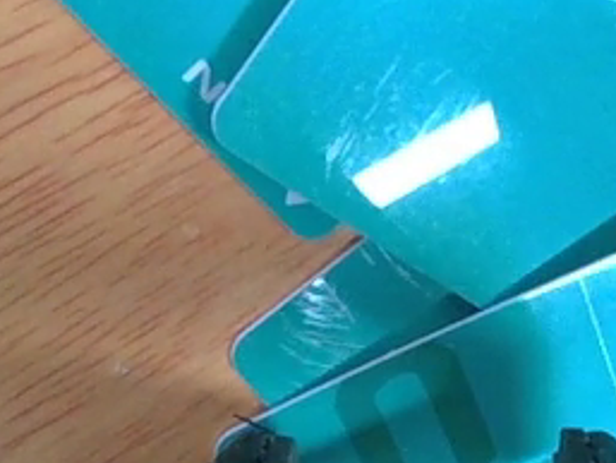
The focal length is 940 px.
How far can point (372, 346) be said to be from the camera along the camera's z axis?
3.82 inches

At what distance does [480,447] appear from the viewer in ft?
0.337

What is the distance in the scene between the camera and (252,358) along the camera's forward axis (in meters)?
0.095

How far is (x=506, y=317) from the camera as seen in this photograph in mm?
97

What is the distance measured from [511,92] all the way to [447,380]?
3.1 cm

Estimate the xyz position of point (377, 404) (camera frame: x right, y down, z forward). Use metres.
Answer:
(0.007, 0.018, 0.099)

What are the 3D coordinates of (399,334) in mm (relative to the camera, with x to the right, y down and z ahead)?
(10, 10, 97)

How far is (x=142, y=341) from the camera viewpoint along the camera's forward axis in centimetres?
9.1

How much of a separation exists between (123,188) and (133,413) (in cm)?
2.3

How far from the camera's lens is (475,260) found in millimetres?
96

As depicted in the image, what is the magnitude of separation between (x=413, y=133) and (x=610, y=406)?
3.9cm

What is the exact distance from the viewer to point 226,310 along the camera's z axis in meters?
0.093

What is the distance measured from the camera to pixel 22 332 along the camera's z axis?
88 mm

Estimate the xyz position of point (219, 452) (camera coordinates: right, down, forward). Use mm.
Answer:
(-9, 22, 98)

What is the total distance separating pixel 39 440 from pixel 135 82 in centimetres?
3.5

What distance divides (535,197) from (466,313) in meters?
0.014

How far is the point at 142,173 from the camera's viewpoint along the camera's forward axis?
8.5 cm

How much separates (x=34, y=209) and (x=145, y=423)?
24 millimetres
